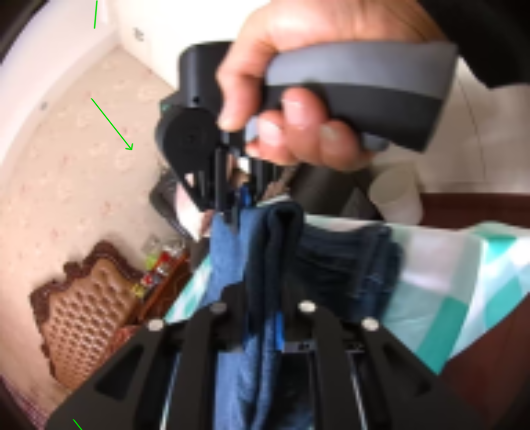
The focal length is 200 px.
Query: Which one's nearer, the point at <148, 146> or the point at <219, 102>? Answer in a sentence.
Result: That would be the point at <219, 102>.
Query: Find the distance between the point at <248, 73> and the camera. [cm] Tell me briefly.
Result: About 7.4 centimeters.
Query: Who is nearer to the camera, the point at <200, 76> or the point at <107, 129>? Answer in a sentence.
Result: The closer one is the point at <200, 76>.
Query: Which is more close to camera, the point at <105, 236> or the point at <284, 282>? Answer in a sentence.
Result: The point at <284, 282> is closest.
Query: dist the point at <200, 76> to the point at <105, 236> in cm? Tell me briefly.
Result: About 168.8 centimeters.
